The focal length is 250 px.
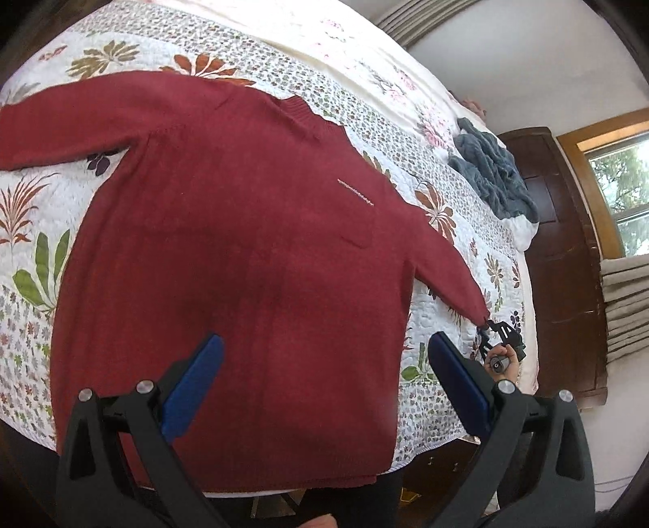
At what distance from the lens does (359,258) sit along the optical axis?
0.378m

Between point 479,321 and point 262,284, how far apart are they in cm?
60.2

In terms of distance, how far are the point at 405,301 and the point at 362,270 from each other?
0.111m

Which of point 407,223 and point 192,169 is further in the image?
point 407,223

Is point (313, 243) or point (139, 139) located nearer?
point (139, 139)

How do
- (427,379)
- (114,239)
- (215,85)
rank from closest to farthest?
(114,239)
(215,85)
(427,379)

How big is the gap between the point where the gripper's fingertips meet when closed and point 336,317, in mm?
201

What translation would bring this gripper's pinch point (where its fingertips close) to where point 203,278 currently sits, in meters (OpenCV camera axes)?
(-0.127, -0.024, 0.106)

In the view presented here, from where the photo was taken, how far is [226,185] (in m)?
0.271

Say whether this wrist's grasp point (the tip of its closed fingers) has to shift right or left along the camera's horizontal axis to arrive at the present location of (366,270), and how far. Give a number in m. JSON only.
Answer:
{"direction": "right", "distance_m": 0.061}

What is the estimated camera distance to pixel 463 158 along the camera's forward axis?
2.812ft

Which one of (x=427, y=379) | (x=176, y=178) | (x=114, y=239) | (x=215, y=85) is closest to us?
(x=114, y=239)

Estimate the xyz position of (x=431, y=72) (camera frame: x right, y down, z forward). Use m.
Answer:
(0.816, -1.518, 1.367)

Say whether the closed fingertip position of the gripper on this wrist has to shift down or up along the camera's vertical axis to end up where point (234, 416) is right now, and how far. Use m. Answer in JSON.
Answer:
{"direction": "down", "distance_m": 0.122}

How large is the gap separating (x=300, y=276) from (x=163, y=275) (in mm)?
163

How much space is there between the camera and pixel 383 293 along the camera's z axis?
39.1cm

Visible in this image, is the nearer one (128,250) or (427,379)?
(128,250)

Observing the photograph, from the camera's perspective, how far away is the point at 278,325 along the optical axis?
0.277 meters

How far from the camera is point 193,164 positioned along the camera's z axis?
0.248m

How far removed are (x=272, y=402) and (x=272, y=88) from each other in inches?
19.90

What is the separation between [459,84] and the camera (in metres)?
1.386

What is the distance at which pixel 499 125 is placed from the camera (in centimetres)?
155.0

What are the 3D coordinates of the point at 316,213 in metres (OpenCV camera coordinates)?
(-0.015, -0.077, 0.347)

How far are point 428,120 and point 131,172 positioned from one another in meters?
0.932

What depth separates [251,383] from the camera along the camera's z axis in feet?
0.789

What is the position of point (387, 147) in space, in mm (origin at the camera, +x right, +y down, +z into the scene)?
(150, -295, 553)

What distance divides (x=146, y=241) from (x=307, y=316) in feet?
0.669
